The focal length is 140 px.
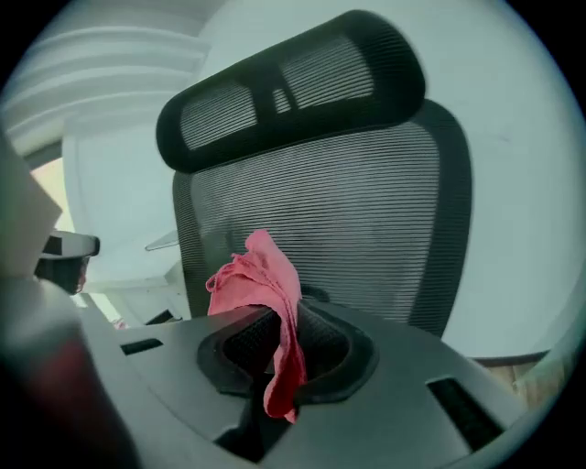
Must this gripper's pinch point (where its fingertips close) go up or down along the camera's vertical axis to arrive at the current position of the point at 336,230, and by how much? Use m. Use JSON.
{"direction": "up", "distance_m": 0.056}

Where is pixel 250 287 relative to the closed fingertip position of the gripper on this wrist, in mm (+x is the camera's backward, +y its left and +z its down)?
(-5, 30, -6)

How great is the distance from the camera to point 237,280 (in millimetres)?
117

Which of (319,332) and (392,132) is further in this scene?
(392,132)

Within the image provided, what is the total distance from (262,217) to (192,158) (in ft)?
0.515

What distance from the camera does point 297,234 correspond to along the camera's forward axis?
17.2 centimetres

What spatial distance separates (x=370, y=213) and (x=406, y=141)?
96 millimetres

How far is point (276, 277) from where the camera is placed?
108 millimetres

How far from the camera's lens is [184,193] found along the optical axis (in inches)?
9.82

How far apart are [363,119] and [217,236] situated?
0.867 feet

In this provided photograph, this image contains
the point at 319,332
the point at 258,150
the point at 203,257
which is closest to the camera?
the point at 319,332

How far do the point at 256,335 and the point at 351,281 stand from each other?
12.1 centimetres

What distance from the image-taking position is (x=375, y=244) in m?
0.141

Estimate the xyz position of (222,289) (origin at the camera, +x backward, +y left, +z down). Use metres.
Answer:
(-0.117, 0.066, 0.053)

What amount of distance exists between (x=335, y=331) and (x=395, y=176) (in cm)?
15.8

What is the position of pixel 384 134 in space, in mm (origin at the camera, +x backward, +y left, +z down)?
(-119, -102, -110)

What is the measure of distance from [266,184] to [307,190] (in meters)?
0.057

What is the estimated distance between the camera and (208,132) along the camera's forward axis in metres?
0.158

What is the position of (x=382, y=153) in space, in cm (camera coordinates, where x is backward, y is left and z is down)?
(-12.6, -9.9, -8.8)

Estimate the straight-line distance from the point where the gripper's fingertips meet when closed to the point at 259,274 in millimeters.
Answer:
28

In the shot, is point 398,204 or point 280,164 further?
point 280,164

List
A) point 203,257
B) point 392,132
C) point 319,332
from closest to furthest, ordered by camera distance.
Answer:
point 319,332 → point 392,132 → point 203,257

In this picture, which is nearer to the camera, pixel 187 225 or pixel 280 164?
pixel 280 164

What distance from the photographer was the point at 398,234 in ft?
0.431

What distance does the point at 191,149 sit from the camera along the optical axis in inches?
6.70

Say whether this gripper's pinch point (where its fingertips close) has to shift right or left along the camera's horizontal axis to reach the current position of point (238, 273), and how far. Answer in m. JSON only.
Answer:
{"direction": "left", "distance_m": 0.042}

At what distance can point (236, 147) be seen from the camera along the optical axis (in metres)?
0.173
